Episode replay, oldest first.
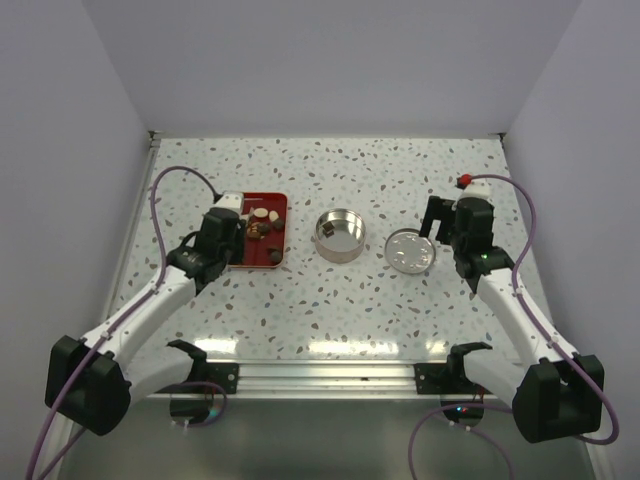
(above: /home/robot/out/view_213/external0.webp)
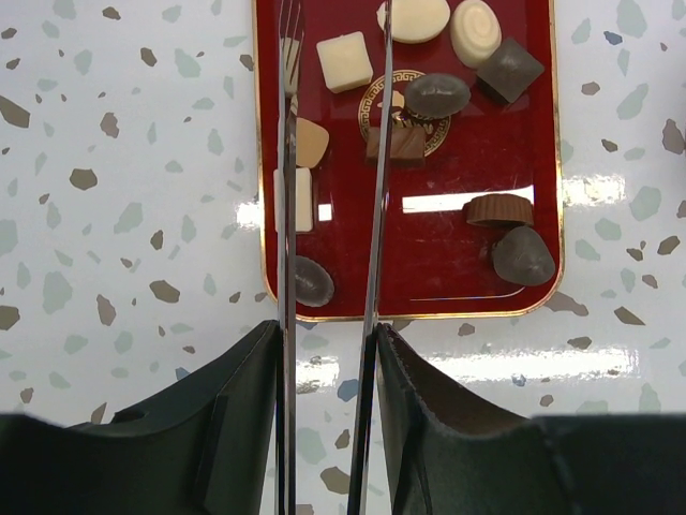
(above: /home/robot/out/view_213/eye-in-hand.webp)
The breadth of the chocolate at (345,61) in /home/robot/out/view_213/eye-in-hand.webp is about 27 mm.
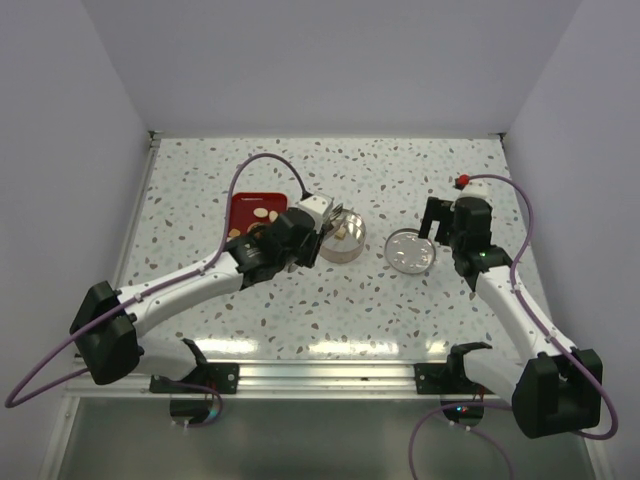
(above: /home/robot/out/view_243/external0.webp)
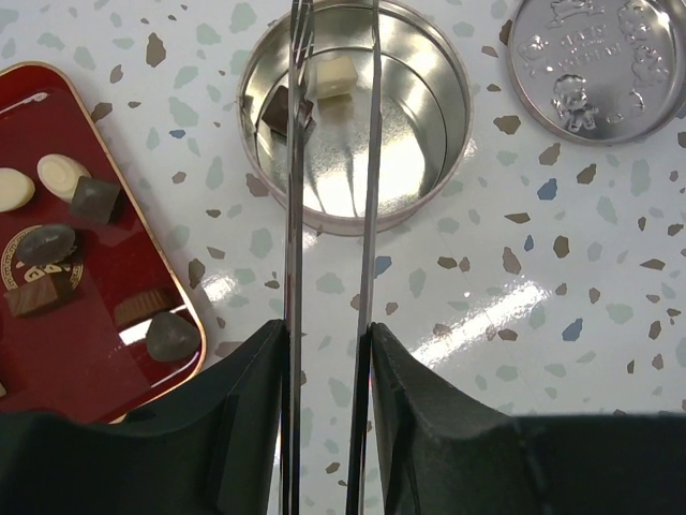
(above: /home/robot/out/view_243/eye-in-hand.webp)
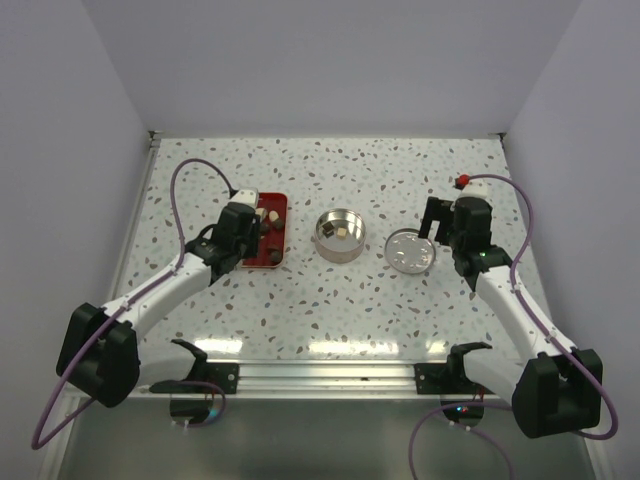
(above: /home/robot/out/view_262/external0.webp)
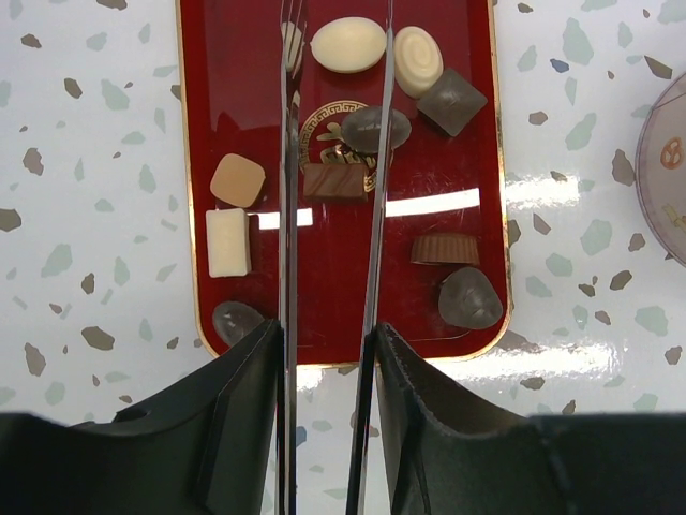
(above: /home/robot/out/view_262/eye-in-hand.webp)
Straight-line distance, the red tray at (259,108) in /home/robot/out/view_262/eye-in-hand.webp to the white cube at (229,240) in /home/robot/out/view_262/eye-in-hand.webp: 79 mm.
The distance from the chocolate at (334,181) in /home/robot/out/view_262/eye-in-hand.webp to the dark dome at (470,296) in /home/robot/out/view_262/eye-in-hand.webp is 92 mm.
